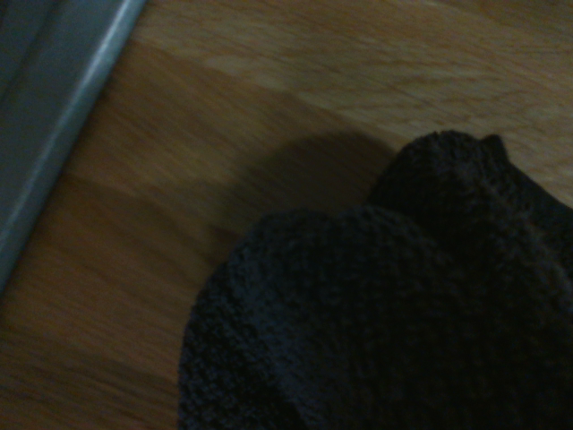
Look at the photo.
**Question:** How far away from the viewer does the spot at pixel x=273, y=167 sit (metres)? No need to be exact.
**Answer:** 0.19

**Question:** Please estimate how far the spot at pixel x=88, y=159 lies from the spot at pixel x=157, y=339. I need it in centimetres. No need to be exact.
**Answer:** 7

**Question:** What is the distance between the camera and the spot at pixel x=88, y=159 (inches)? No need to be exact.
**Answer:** 7

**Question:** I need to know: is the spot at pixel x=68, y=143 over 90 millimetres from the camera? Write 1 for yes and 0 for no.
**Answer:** 1

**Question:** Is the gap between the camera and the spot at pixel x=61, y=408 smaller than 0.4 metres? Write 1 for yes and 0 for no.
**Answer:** 1

